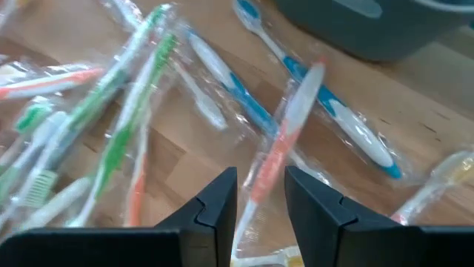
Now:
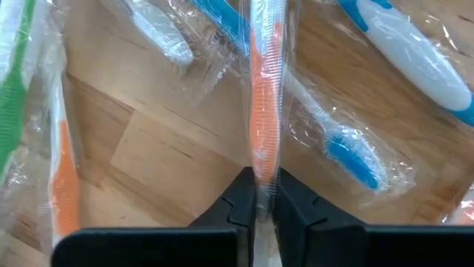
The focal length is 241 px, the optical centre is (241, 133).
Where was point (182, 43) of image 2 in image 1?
[222, 119]
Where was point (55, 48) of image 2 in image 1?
[149, 113]
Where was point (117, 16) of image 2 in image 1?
[185, 98]
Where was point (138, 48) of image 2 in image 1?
[194, 117]
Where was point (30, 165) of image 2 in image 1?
[116, 178]
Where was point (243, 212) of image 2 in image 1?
on the gripper
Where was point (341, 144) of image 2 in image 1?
hidden
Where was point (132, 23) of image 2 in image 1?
[194, 104]
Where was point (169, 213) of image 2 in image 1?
hidden
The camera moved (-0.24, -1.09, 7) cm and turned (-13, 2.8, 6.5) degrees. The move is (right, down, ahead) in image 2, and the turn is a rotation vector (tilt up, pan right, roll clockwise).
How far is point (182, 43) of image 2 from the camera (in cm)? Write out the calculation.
Same point in image 1: (222, 119)
Lens distortion: small
Without the rotation = (222, 119) rotated by (13, -2.8, -6.5) degrees = (204, 65)
Parallax in x = 204 - 182 = 22 px
Pixels from centre = 204 - 241 = -37 px
Depth = (focal length * move right - pixels from centre * move ahead) / parallax = (241 * (-0.24) - (-37) * 7) / 22 = (-57.84 - (-259)) / 22 = 201.16 / 22 = 9.1 cm
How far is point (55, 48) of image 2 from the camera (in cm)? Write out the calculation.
Same point in image 1: (149, 113)
Lens distortion: small
Without the rotation = (149, 113) rotated by (13, -2.8, -6.5) degrees = (126, 67)
Parallax in x = 126 - 55 = 71 px
Pixels from centre = 126 - 241 = -115 px
Depth = (focal length * move right - pixels from centre * move ahead) / parallax = (241 * (-0.24) - (-115) * 7) / 71 = (-57.84 - (-805)) / 71 = 747.16 / 71 = 10.5 cm
